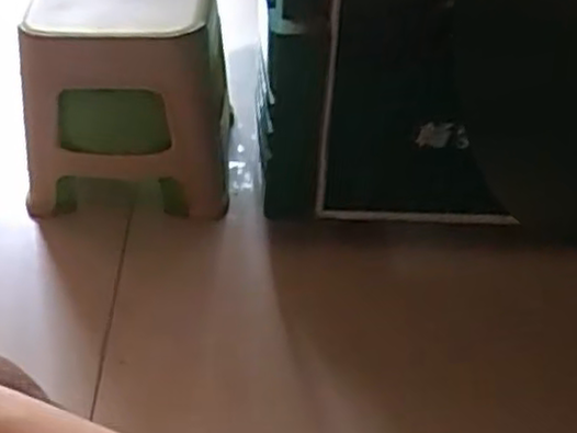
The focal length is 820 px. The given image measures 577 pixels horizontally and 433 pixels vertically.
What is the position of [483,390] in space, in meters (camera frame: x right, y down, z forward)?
(0.276, 0.250, 1.190)

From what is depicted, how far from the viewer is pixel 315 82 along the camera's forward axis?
95.1 centimetres

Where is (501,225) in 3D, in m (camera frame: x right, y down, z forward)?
(0.265, 0.012, 1.056)

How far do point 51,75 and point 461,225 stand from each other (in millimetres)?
554

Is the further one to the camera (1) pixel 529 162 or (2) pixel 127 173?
(2) pixel 127 173

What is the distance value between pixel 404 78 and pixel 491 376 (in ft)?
1.573

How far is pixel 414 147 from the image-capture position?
0.986 m

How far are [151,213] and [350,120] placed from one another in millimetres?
326

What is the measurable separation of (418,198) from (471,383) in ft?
1.033

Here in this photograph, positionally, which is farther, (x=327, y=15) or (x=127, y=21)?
(x=127, y=21)

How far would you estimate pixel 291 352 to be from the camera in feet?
3.937

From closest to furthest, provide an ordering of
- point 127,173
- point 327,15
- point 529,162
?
point 327,15
point 529,162
point 127,173

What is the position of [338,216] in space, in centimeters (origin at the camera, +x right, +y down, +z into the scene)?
(6.3, 0.0, 106.9)

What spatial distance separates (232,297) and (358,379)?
21.9 cm

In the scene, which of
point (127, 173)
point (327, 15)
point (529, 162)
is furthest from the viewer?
point (127, 173)

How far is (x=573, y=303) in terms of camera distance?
111.3 cm

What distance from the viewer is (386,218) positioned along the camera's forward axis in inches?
41.96

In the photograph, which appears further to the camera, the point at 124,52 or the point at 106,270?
the point at 106,270

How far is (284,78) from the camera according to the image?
0.956 m

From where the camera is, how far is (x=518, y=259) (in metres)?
1.084

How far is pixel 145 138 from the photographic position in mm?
1082

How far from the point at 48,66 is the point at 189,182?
0.240 metres

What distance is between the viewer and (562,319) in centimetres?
112.6
